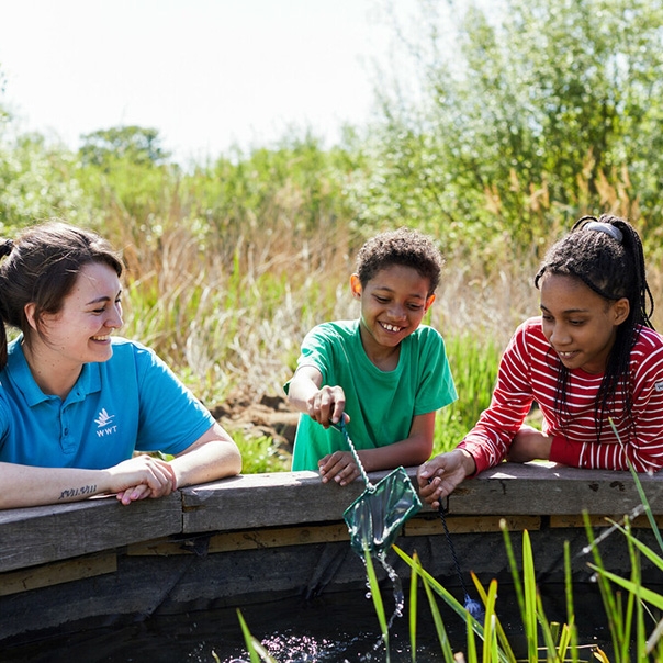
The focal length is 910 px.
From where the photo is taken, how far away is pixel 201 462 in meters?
2.70

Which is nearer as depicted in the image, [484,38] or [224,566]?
[224,566]

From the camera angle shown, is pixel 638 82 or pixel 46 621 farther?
pixel 638 82

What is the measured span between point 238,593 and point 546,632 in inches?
57.7

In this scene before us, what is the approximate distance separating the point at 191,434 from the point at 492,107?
706cm

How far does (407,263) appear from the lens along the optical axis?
116 inches

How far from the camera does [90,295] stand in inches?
101

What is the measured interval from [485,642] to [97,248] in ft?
5.25

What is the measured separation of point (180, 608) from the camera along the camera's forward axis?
8.75 feet

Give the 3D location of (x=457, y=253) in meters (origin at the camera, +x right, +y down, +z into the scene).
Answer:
(0.95, -0.59, 6.87)

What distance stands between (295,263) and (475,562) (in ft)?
14.6

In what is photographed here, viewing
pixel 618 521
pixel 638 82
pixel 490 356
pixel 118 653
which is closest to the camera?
pixel 118 653

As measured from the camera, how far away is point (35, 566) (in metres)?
2.46

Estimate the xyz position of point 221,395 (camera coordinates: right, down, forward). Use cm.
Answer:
(-61, 35, 501)

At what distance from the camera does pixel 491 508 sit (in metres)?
2.88

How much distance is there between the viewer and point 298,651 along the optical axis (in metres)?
2.45

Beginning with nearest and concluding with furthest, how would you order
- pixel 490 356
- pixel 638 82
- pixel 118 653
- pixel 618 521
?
pixel 118 653 < pixel 618 521 < pixel 490 356 < pixel 638 82

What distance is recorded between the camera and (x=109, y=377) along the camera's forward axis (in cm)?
276

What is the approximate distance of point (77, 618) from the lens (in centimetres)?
253

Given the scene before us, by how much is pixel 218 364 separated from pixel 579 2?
5.81m

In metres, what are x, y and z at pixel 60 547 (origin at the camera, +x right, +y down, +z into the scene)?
(-0.71, 0.57, 2.39)

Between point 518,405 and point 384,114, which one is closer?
point 518,405

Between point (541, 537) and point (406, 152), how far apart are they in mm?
7433
